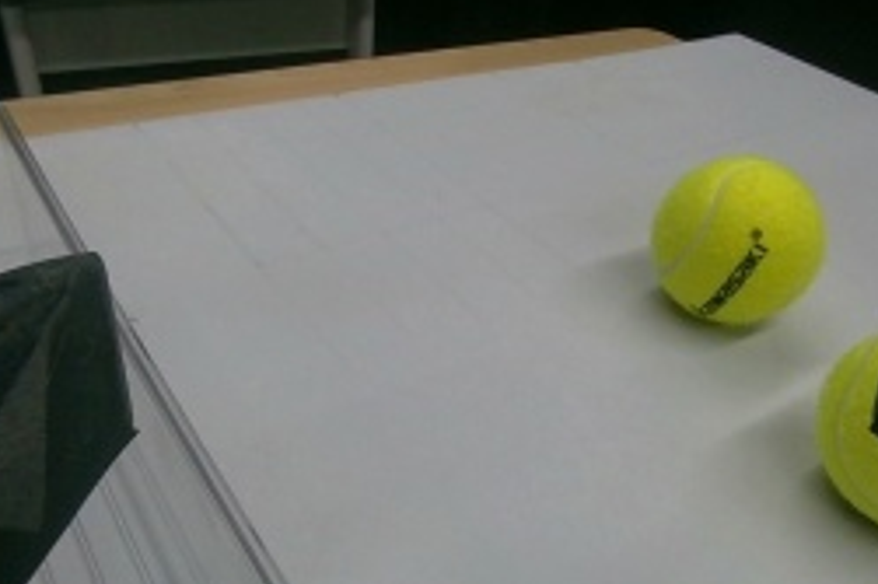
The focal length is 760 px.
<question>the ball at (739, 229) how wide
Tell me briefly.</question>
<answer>Close to 2.5 in.</answer>
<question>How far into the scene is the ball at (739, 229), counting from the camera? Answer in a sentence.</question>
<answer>It's roughly 11.0 in from the lens.</answer>
